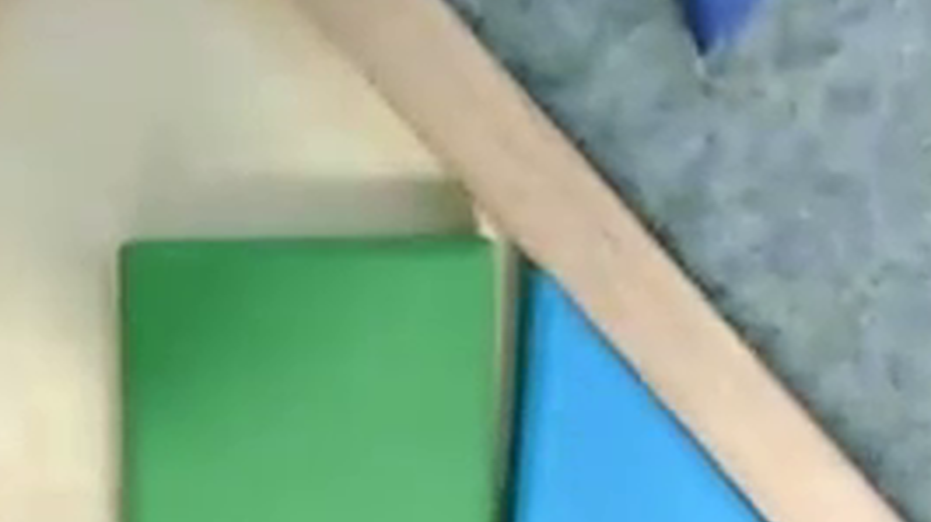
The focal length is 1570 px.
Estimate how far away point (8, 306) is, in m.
0.157
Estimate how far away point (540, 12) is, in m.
0.154
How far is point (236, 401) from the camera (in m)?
0.151
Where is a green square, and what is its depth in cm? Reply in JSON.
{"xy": [306, 376], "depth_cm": 15.0}
